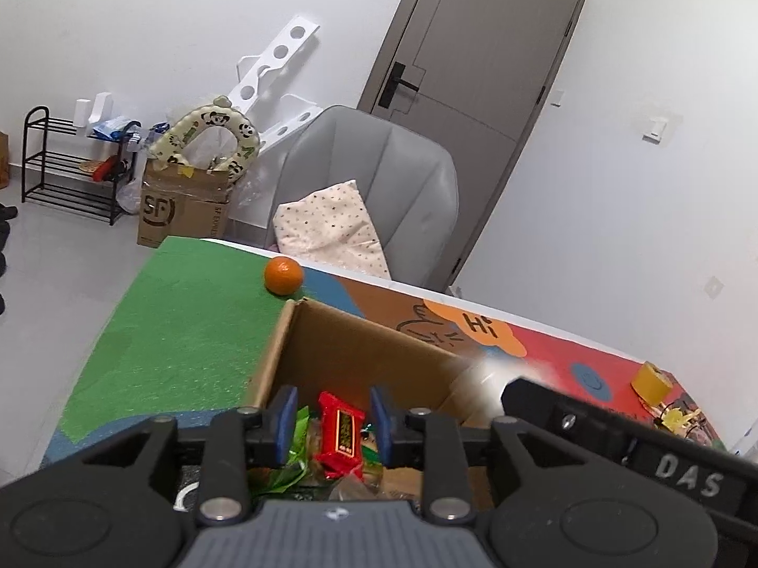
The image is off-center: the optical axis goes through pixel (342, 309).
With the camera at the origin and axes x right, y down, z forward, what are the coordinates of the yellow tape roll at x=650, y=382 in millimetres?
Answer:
(557, 144, 521)
